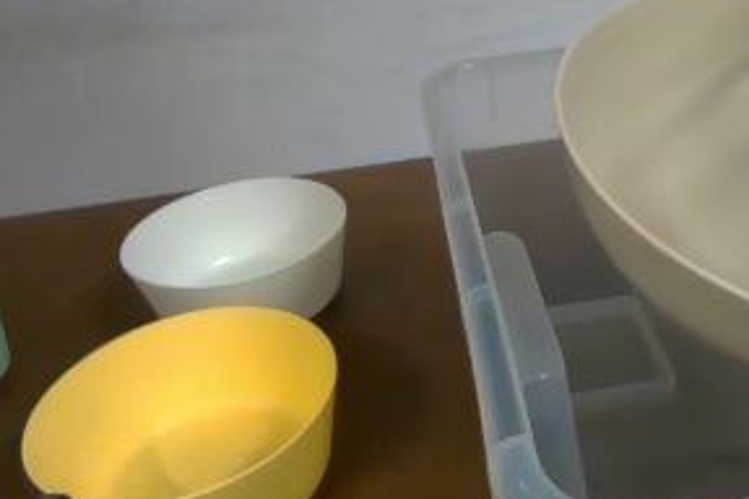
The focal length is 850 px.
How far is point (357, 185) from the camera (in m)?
0.601
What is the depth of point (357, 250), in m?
0.516
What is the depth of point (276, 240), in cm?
50.1
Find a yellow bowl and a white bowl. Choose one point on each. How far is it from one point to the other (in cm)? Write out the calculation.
Yellow bowl: pixel (178, 430), depth ≈ 37.3 cm
White bowl: pixel (235, 245), depth ≈ 49.8 cm
Gap in the image plane ≈ 8.2 cm
Depth gap = 49.8 - 37.3 = 12.5 cm
Total distance = sqrt(gap in the image plane^2 + depth gap^2) = sqrt(8.2^2 + 12.5^2) = 14.9 cm
